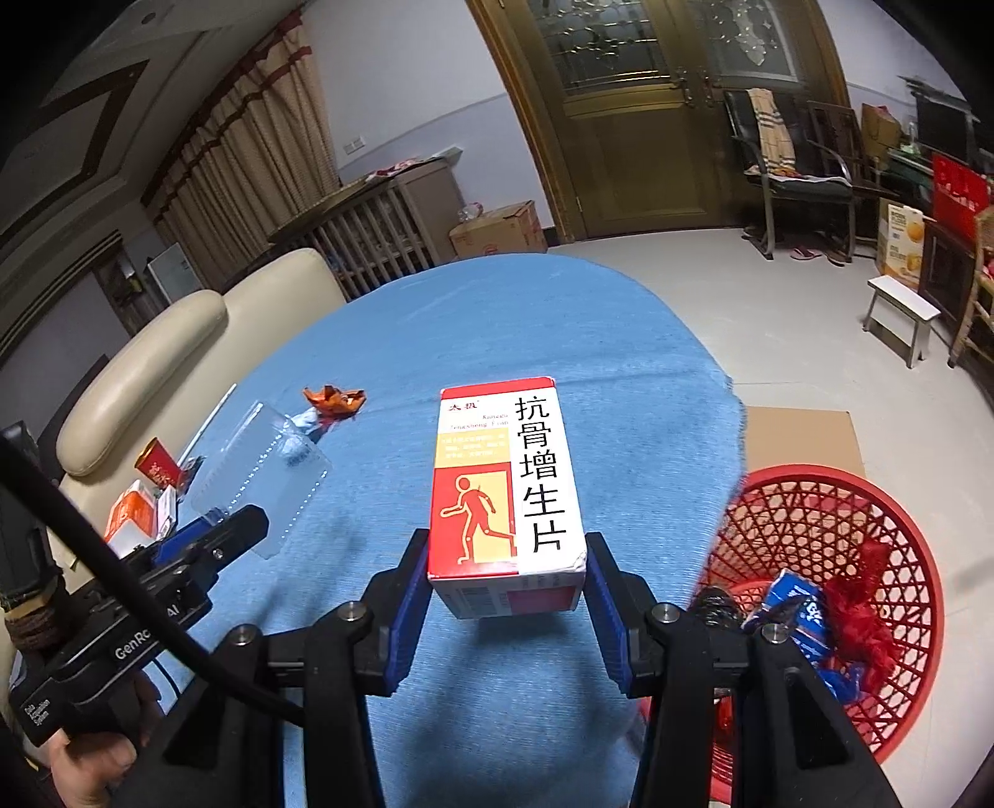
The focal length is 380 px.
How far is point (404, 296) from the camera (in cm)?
62.0
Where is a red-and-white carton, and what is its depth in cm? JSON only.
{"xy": [505, 545], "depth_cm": 10.6}
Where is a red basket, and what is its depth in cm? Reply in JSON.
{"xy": [806, 520], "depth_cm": 23.3}
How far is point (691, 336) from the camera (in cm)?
29.9
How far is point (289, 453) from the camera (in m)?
0.175
